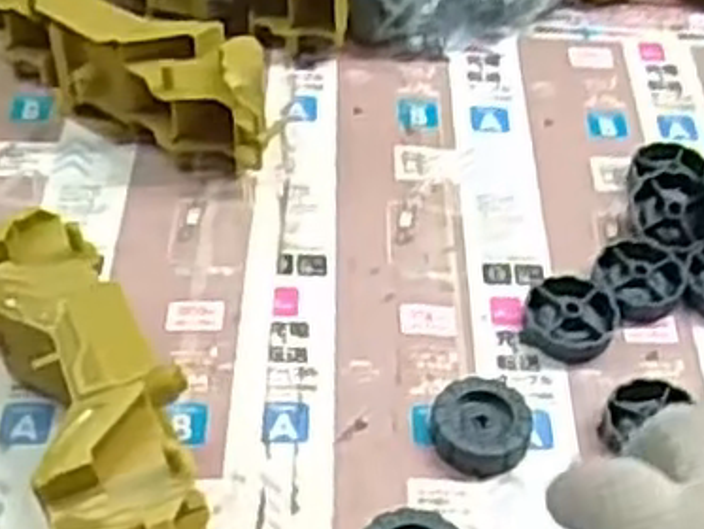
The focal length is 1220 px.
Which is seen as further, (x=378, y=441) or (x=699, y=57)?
(x=699, y=57)

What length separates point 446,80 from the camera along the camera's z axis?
0.62m

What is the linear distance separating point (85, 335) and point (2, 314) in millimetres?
40

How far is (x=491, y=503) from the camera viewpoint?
0.45 m

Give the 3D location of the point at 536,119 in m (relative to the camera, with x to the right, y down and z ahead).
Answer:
(0.093, -0.072, 0.609)

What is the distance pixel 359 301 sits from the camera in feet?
1.69

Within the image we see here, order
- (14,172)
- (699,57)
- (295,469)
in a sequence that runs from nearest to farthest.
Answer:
(295,469)
(14,172)
(699,57)

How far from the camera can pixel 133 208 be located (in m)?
0.56

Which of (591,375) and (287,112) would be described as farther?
(287,112)

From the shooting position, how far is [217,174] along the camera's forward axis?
570mm

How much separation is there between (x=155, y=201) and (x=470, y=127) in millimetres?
159

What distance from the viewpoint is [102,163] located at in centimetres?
57.7

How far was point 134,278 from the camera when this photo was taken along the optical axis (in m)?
0.53

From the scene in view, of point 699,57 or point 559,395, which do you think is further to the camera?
point 699,57

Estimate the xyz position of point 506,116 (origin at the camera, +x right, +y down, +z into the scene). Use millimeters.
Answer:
(77, -74, 608)

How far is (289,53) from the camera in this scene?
0.63 metres

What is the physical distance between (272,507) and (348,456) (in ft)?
0.12

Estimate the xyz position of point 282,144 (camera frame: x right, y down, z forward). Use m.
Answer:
(-0.033, -0.057, 0.583)

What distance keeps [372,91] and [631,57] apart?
0.14 meters

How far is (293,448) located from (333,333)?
0.193 ft

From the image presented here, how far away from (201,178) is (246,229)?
0.04 m

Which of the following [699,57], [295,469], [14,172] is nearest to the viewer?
[295,469]

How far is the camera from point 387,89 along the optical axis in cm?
61.7
